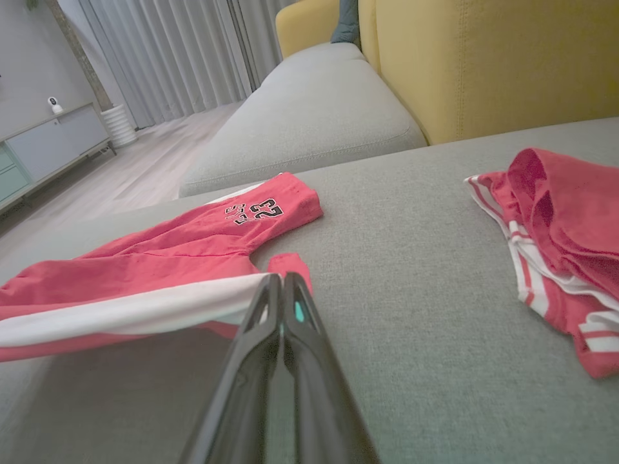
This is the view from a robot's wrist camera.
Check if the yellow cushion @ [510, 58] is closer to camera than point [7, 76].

yep

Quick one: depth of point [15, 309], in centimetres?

about 20.1 centimetres

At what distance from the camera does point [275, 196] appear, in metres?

about 0.364 metres

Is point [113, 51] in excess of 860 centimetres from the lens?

nope

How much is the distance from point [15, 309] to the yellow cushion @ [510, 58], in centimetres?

about 66.2 centimetres

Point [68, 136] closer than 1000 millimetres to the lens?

nope

